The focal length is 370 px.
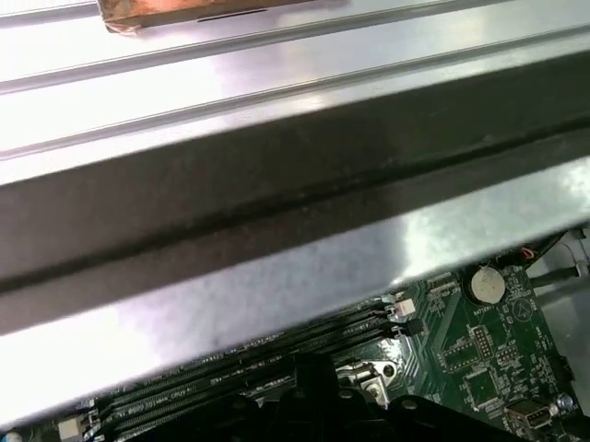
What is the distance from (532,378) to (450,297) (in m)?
0.061

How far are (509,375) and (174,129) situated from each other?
22.7 centimetres

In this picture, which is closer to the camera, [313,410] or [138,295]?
[138,295]

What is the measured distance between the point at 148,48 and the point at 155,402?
0.193 m

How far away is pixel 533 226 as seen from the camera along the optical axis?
0.122 ft

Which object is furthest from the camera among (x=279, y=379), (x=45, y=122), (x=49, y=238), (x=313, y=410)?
(x=45, y=122)

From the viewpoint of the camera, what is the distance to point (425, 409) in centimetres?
9.5

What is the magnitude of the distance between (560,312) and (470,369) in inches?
3.11

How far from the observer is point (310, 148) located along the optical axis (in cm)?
3.3

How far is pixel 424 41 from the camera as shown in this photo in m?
0.249

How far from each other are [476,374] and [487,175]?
0.613 feet

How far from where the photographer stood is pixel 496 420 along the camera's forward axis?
0.606ft

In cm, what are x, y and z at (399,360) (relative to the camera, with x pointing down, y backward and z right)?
(6.8, -18.2, 5.3)

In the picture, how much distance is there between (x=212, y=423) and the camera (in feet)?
0.295

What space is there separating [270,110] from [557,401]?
22.6 centimetres

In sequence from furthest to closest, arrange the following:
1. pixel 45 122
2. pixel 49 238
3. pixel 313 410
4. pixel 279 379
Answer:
pixel 45 122, pixel 279 379, pixel 313 410, pixel 49 238

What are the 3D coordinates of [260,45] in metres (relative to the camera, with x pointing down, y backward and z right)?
(-0.112, -0.228, -0.020)

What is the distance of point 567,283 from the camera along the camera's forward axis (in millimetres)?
223

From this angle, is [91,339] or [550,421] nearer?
[91,339]

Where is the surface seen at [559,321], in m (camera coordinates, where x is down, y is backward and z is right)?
(0.058, -0.216, 0.159)

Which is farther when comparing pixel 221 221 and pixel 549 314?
pixel 549 314

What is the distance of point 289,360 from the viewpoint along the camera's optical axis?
17.3cm

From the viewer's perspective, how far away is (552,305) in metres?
0.218
